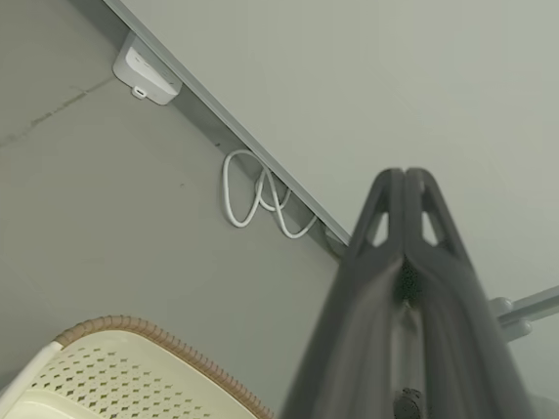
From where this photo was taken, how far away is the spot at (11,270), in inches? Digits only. 22.8
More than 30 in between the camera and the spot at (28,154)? No.
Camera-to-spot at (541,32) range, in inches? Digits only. 21.4
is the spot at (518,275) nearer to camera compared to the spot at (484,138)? No.
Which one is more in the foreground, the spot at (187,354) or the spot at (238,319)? spot at (187,354)
